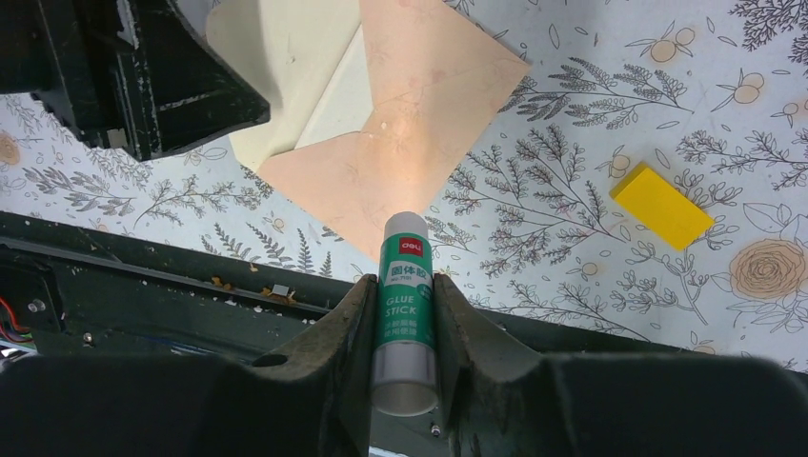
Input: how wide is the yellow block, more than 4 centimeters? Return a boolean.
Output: false
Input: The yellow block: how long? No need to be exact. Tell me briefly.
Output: About 5 centimeters, I think.
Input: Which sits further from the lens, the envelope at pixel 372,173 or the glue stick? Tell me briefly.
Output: The envelope is further.
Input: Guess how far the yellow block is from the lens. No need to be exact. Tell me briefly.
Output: The yellow block sits about 23 centimeters away.
